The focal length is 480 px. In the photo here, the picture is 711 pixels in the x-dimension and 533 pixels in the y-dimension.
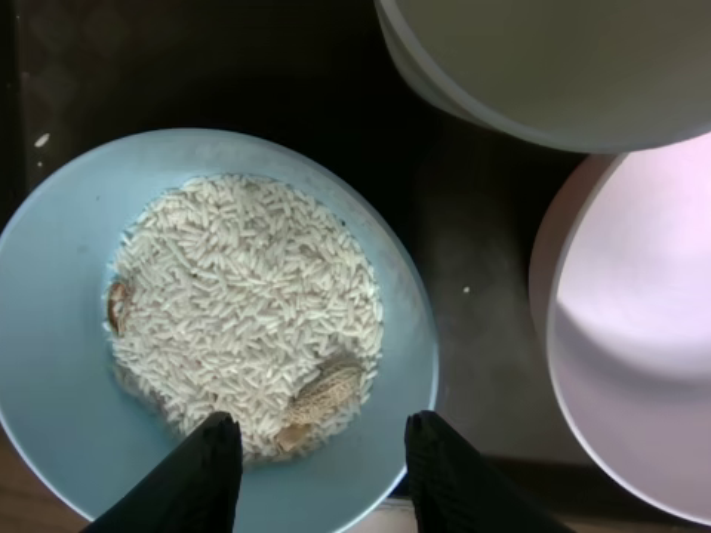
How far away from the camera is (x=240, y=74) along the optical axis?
0.485 ft

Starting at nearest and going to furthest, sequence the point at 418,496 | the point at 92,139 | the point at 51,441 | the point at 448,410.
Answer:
the point at 418,496 → the point at 51,441 → the point at 92,139 → the point at 448,410

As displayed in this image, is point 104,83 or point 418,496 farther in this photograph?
point 104,83

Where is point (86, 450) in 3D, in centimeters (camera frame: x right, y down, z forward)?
(-8.2, 5.6, 13.9)

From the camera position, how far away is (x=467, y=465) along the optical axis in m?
0.070

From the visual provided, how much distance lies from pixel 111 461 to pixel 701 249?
196mm

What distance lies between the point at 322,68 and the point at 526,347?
0.374 feet

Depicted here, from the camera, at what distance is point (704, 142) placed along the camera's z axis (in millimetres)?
151

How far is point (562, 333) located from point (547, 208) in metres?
0.042

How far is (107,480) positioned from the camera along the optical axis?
0.453 feet

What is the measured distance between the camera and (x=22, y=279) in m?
0.123

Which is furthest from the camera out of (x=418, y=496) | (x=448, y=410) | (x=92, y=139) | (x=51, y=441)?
(x=448, y=410)

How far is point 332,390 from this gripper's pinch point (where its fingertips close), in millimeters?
59

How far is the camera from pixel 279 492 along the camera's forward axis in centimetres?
15.0

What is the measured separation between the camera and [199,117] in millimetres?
151

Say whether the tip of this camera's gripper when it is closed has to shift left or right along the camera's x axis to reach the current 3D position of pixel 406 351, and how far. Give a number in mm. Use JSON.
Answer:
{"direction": "right", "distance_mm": 23}

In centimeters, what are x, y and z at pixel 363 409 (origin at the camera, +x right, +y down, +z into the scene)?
(0.2, 4.5, 15.3)

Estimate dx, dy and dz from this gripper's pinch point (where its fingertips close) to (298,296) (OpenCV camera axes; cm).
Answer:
(-1.0, -2.4, 5.7)

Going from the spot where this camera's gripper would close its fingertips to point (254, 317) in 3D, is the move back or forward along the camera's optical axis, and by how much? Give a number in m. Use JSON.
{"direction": "forward", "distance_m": 0.056}

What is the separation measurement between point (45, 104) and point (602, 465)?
0.195 m

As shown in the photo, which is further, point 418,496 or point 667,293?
point 667,293

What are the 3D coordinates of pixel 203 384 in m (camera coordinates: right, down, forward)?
(-0.050, 0.039, 0.156)

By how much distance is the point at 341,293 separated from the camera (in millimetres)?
153

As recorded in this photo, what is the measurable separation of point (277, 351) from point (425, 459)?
8.4cm

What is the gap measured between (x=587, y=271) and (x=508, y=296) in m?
0.026

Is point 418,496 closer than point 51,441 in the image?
Yes

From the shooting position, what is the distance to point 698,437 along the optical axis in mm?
159
